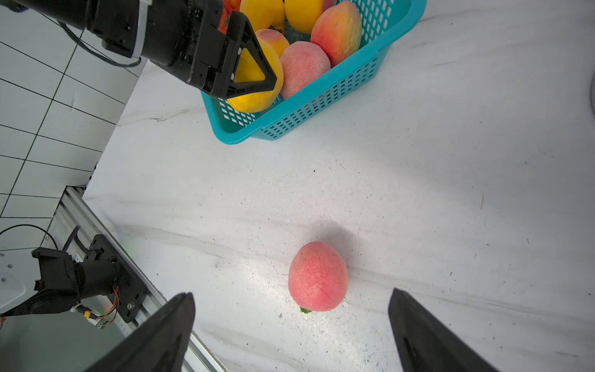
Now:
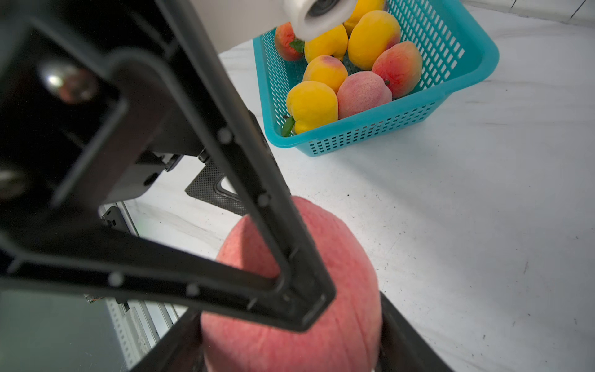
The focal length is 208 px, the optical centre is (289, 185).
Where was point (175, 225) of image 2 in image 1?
[160, 239]
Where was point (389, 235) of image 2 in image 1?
[357, 201]
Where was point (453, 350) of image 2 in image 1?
[425, 291]
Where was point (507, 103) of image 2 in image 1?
[453, 38]
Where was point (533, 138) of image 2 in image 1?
[480, 70]
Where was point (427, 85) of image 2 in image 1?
[371, 37]
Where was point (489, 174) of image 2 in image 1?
[442, 118]
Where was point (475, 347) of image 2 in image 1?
[444, 284]
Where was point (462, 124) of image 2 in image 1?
[412, 71]
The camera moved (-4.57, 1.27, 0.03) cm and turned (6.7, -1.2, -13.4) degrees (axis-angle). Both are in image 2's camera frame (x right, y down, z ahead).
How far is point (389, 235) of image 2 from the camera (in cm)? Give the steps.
Same point in image 1: (357, 201)
Lens distortion: small
Corrected for the turn = (357, 201) rotated by (-6.7, 1.2, 13.4) degrees = (355, 242)
Parallax in x = 355 − 389 = -34 px
Pixels from centre = 355 − 289 = 66 px
Depth = (focal length × move right − pixels from centre × move ahead) / parallax = (208 × (-4.57) − 66 × 0.03) / (-34) = (-950.56 − 1.98) / (-34) = -952.54 / (-34) = 28.0 cm
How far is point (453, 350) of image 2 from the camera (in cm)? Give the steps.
Same point in image 1: (425, 291)
Lens distortion: small, but non-square pixels can throw off triangulation
Estimated depth ≈ 22.4 cm
